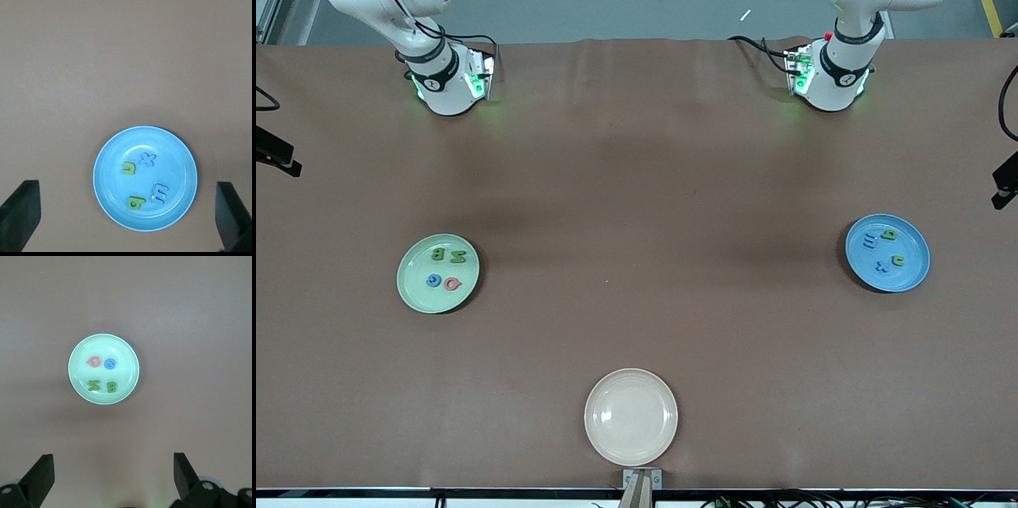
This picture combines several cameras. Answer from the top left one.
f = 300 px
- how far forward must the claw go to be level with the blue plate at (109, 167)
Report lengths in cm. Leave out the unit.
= 41.5
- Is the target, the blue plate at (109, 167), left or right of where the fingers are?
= left
